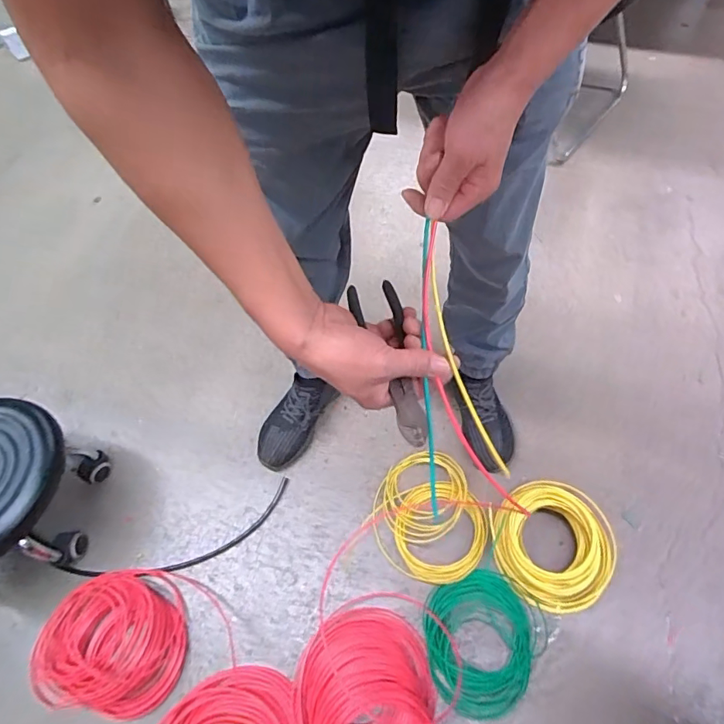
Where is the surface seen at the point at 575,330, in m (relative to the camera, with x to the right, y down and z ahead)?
(0.531, -0.079, 1.122)

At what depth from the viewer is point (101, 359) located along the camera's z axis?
1226 mm

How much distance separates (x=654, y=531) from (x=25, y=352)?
4.806 ft

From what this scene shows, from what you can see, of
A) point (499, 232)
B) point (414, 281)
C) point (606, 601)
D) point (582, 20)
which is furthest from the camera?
point (414, 281)

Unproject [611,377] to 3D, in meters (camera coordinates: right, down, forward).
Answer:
(0.577, 0.035, 1.045)

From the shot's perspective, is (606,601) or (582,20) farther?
(606,601)

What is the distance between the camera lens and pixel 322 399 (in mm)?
1040

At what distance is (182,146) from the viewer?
1.026 ft

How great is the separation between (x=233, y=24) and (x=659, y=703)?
1124 millimetres

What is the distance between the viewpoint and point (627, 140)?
4.715 ft

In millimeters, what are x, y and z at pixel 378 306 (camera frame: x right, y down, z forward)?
(49, -151, 1255)

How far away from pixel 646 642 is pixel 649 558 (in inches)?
5.33

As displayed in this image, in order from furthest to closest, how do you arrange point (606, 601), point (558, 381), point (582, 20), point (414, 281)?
1. point (414, 281)
2. point (558, 381)
3. point (606, 601)
4. point (582, 20)

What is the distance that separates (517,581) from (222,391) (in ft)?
2.41

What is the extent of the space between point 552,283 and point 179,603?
1.09m

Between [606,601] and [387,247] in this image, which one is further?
[387,247]

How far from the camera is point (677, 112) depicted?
1.45m

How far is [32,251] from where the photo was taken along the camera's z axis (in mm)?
1361

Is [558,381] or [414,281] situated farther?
[414,281]

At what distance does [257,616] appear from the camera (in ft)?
2.99

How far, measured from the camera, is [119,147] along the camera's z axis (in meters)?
0.31

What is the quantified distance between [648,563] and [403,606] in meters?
0.46

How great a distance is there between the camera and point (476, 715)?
0.78 metres
